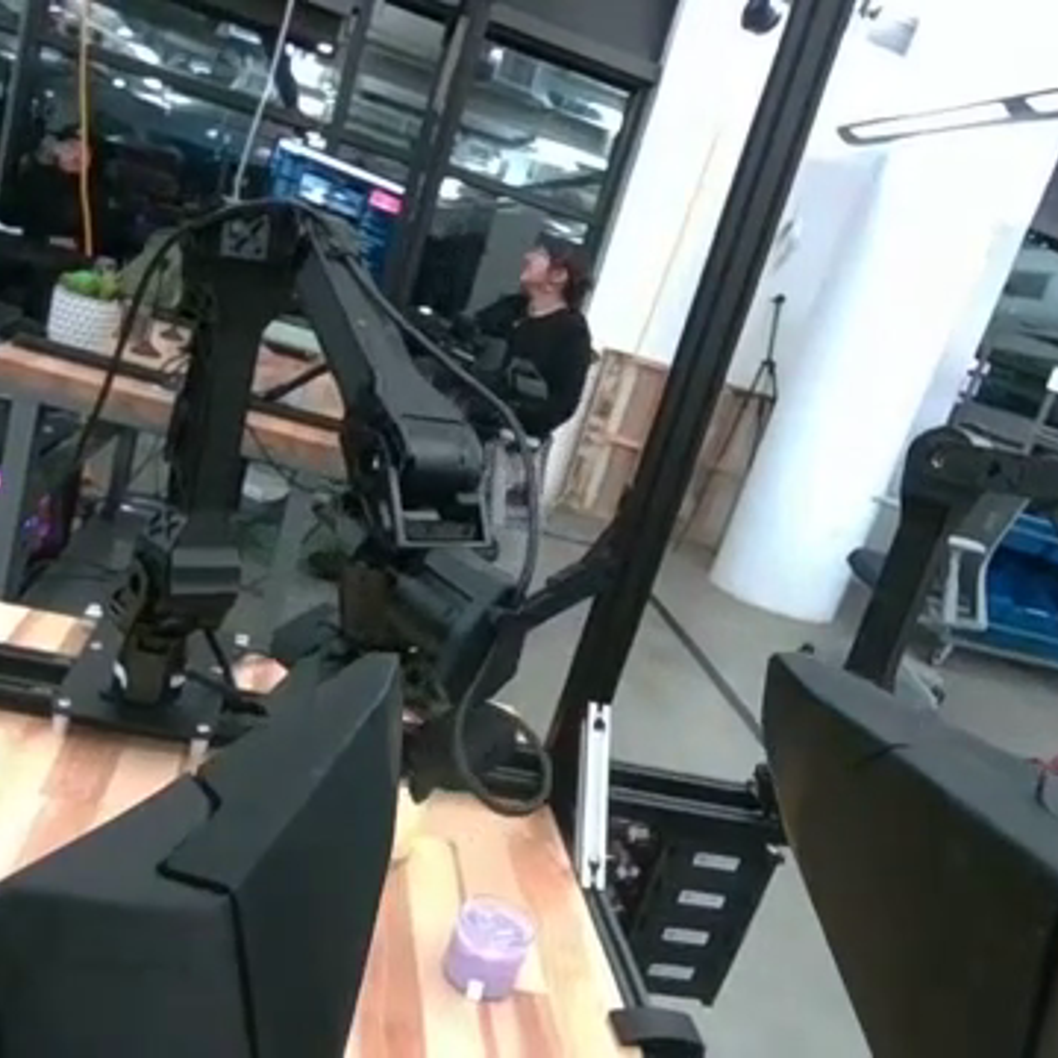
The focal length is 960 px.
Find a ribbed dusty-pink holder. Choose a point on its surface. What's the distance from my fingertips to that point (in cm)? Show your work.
Where the fingertips would meet: at (592, 704), depth ≈ 11.0 cm
Ribbed dusty-pink holder: at (492, 936), depth ≈ 64.2 cm
Ahead = object depth − fingertip depth = 64.2 − 11.0 = 53.2 cm
Right of the fingertips ≈ -1.8 cm
Down from the fingertips ≈ 25.0 cm
Straight-line distance = √(ahead² + right² + down²) = √(53.2² + (-1.8)² + 25.0²) = 58.8 cm
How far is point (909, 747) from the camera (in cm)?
7.9
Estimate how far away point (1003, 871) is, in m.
0.06
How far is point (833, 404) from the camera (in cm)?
358.7
